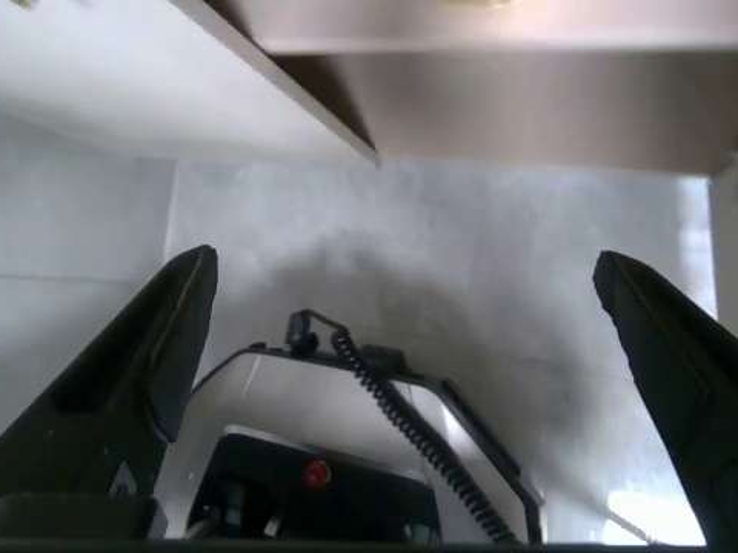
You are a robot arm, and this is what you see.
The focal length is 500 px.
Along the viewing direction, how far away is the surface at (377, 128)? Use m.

Roughly 0.657 m from the viewpoint.

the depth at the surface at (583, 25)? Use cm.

Roughly 31.0 cm from the viewpoint.

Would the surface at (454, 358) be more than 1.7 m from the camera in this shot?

no

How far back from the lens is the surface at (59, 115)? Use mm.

Maybe 629 mm.

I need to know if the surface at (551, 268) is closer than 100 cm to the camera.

yes

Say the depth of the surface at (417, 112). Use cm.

Roughly 63.7 cm from the viewpoint.

